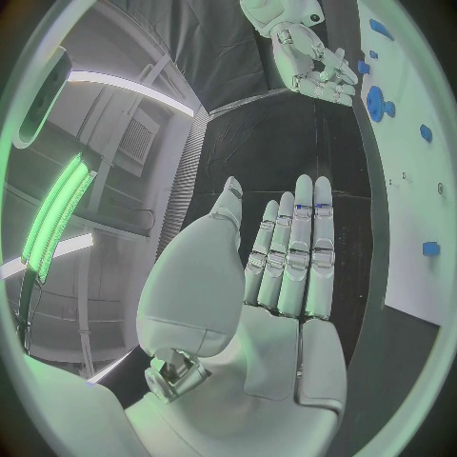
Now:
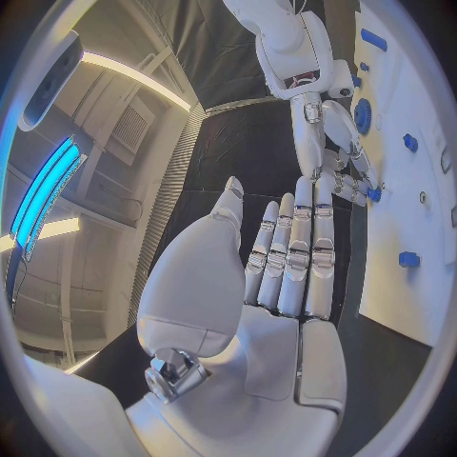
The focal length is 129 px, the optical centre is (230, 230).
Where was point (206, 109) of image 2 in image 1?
[209, 112]
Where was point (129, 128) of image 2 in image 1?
[134, 140]
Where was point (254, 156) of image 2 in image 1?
[263, 153]
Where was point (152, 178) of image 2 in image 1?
[162, 186]
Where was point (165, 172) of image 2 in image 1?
[174, 179]
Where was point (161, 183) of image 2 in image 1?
[171, 190]
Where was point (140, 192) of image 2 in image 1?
[151, 202]
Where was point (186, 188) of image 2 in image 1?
[196, 193]
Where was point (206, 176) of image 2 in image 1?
[215, 179]
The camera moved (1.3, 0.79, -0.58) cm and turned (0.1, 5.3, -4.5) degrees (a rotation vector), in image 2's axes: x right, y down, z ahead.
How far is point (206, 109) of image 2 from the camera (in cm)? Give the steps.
Match in image 1: (209, 112)
Lens distortion: too large to triangulate
Depth ≈ 125.9 cm
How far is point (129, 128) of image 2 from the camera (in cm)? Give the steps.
Match in image 1: (134, 140)
Lens distortion: too large to triangulate
Depth ≈ 149.0 cm
